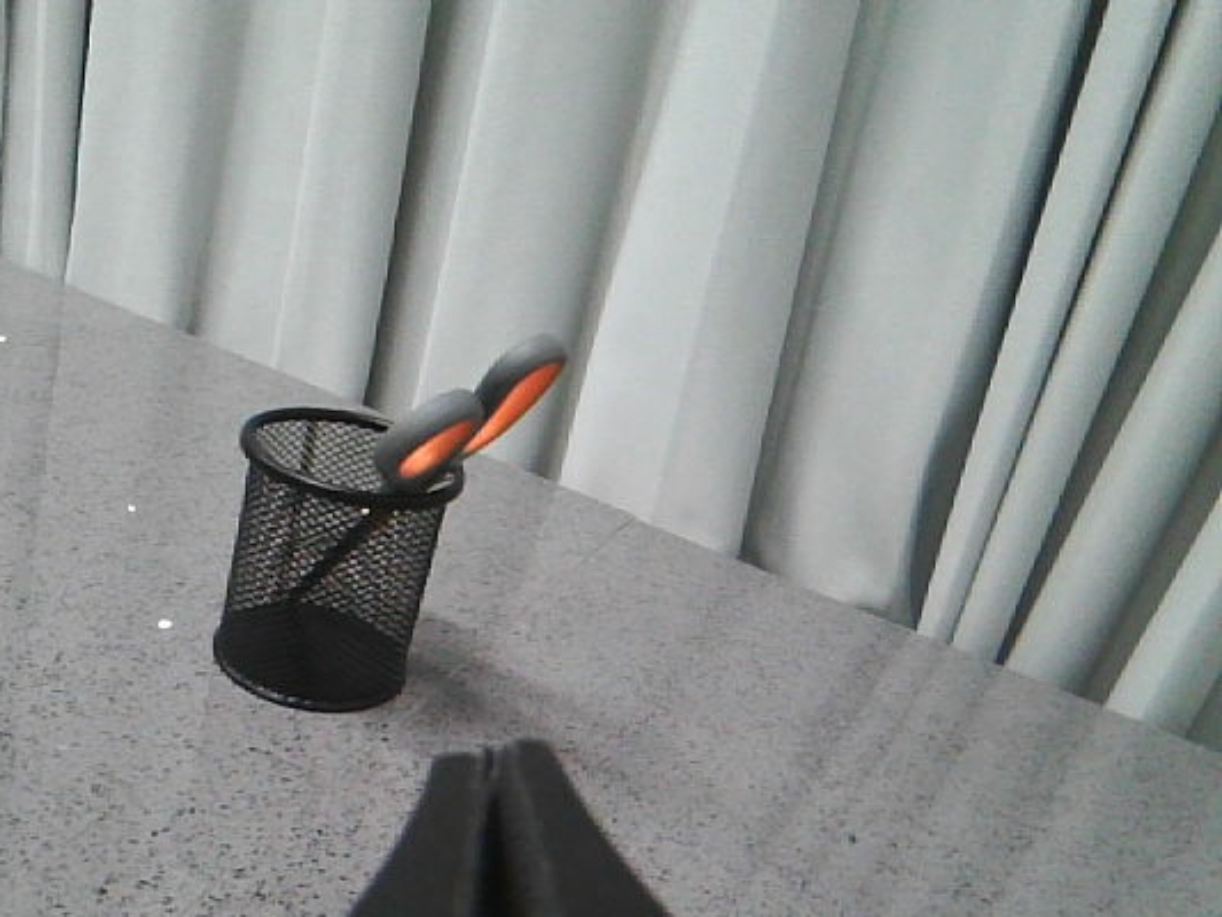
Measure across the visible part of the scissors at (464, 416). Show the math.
Real span ≈ 7.6 cm
Edges: (383, 473), (564, 348)
Span in the image = √((564 - 383)² + (473 - 348)²) = 220 px
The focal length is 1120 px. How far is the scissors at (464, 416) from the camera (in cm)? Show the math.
Depth = focal length × real span / span in the image = 1120 × 7.6 / 220 = 38.7 cm
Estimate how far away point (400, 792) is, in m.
0.410
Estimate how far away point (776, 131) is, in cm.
62.9
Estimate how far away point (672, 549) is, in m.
0.694
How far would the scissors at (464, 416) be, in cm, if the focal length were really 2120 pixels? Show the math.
Depth = focal length × real span / span in the image = 2120 × 7.6 / 220 = 73.2 cm
